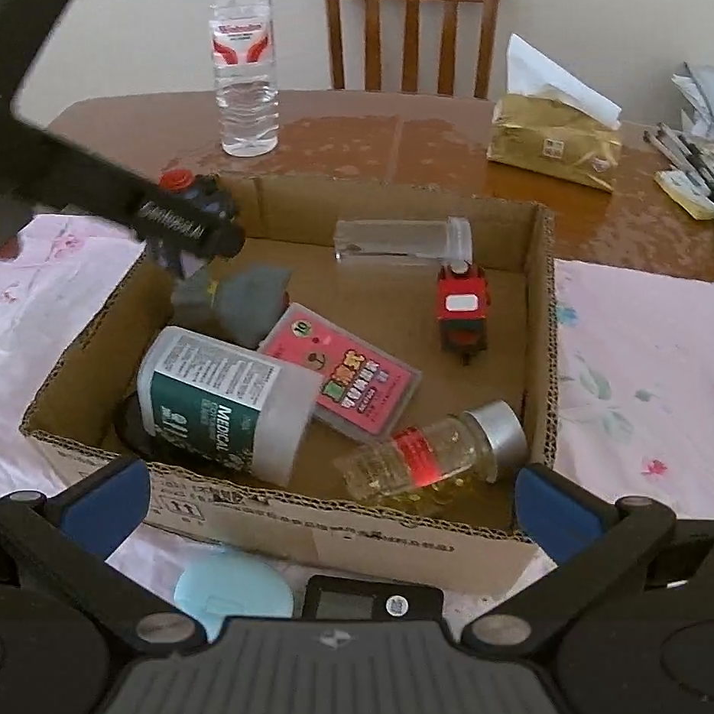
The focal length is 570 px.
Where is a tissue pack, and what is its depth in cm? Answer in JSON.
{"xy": [546, 137], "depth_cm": 49.4}
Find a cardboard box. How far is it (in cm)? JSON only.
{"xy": [475, 550], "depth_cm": 21.9}
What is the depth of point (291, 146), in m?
0.58
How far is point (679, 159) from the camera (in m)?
0.54
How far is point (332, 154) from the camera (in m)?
0.56
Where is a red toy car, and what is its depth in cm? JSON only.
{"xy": [462, 306], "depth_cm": 31.9}
